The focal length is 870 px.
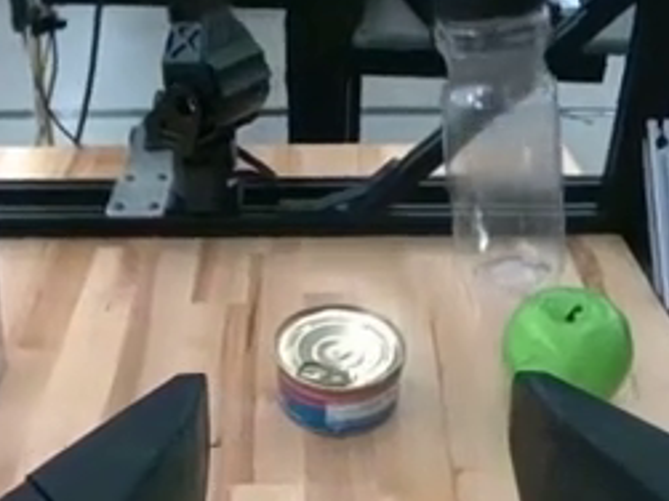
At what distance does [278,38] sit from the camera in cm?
110.3

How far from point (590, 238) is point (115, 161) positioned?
0.451 m

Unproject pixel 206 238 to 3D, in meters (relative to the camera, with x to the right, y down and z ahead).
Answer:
(-0.112, -0.011, 0.744)

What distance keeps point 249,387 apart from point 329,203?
0.216 meters

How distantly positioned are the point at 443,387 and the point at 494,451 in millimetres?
64

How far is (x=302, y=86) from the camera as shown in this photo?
1.063 m

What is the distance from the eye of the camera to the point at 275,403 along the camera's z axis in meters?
0.571

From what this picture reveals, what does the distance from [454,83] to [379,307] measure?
0.197 meters

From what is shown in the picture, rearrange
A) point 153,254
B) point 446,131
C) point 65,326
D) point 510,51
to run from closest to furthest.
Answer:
point 510,51 → point 446,131 → point 65,326 → point 153,254

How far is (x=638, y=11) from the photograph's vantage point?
664 millimetres

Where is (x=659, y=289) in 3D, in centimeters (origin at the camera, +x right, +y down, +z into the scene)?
(25.2, 3.0, 68.5)

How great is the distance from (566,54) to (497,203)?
171 mm

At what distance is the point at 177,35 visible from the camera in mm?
667

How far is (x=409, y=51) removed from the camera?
1015 mm

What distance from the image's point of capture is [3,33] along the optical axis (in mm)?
3946

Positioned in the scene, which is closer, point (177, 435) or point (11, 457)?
point (177, 435)

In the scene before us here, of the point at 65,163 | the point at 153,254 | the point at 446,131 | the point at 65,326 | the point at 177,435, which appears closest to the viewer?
the point at 177,435

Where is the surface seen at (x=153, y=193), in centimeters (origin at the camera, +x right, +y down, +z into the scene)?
(-16.4, -5.2, 76.8)

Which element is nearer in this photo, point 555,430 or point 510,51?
point 555,430

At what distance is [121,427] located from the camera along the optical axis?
0.283 ft

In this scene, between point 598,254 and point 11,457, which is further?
point 598,254

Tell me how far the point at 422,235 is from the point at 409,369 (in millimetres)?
178

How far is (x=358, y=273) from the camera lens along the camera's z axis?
27.73 inches
